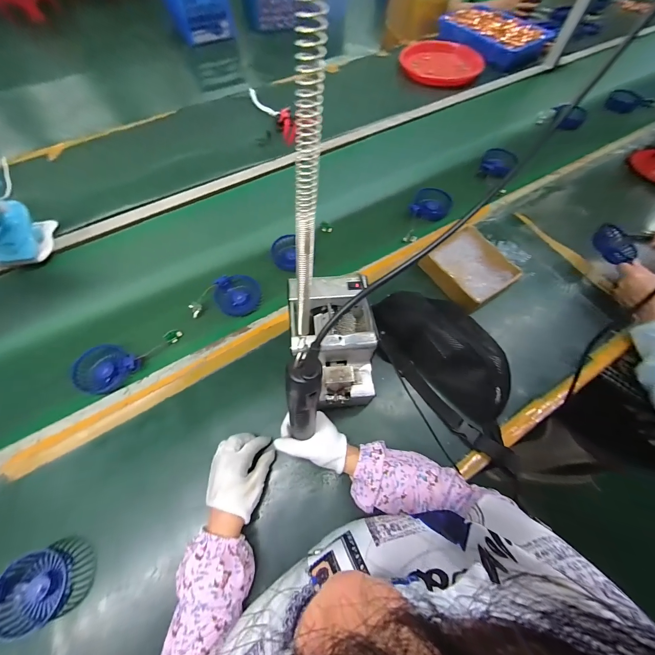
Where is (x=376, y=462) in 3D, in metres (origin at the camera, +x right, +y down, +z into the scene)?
(0.072, 0.195, 0.430)

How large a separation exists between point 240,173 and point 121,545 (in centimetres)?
80.7

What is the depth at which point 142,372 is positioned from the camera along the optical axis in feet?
1.781

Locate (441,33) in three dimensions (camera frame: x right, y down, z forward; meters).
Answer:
(0.382, -0.986, 0.996)

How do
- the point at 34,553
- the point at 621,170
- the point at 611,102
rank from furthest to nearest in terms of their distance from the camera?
the point at 611,102
the point at 621,170
the point at 34,553

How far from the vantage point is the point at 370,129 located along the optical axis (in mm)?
865

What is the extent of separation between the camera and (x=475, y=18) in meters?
0.984

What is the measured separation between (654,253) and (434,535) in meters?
0.673

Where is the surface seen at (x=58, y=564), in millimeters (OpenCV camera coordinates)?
(-369, 325, 408)

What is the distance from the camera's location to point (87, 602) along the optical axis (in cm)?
39.6

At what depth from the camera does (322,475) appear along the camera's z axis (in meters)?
0.476

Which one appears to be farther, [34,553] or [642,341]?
[642,341]

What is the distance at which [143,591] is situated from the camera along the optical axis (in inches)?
15.75

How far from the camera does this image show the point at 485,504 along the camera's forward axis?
30.0 centimetres

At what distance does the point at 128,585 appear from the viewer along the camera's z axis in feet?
1.326

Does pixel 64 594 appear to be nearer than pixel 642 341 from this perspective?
Yes

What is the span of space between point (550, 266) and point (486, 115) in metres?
0.505

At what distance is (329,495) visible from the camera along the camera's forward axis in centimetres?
46.4

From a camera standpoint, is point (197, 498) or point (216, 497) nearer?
point (216, 497)

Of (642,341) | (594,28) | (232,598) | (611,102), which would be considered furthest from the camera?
(594,28)

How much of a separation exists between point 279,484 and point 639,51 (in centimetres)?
163.4

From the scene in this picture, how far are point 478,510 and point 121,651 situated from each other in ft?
1.528

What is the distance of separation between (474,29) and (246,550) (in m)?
1.482
